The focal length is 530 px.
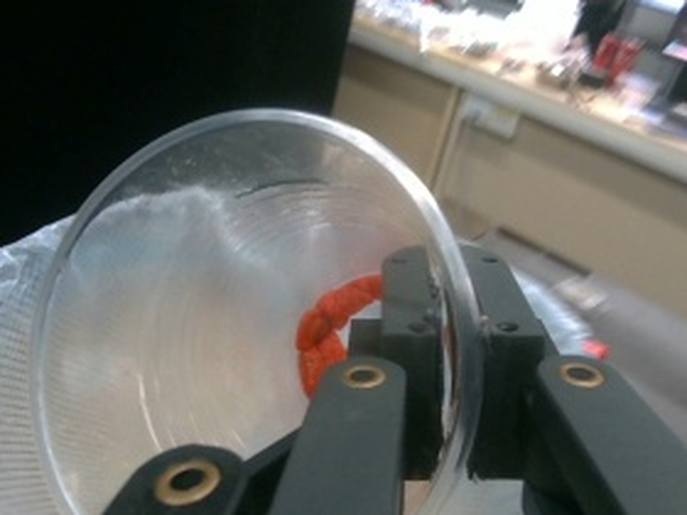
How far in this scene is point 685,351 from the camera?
173.8cm

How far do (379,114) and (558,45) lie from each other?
0.583 metres

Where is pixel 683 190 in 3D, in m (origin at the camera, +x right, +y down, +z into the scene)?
(0.812, -0.161, 1.202)

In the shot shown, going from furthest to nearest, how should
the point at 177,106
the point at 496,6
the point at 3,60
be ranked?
the point at 496,6
the point at 177,106
the point at 3,60

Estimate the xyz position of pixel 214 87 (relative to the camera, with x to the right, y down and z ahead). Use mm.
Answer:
(-270, -361, 1150)

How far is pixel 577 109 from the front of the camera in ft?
4.152

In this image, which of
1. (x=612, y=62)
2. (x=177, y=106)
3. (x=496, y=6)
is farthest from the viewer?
(x=496, y=6)

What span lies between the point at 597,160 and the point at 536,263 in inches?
30.76

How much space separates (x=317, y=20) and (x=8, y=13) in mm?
622

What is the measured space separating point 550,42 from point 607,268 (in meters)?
0.717

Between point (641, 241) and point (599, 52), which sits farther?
point (599, 52)

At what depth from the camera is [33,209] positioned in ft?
3.235

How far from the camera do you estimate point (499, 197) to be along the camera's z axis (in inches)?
59.63

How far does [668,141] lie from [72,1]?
1242 mm

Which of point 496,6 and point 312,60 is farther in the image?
point 496,6

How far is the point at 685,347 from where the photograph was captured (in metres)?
1.763

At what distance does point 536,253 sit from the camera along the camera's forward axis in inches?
81.94

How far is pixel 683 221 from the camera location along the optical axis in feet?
4.027

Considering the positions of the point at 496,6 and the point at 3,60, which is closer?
the point at 3,60

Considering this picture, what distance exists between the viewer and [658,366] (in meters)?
1.648

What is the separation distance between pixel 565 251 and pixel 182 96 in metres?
1.058

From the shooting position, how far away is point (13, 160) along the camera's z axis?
3.041 ft

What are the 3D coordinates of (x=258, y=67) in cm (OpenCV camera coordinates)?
(-18.6, -42.4, 120.1)
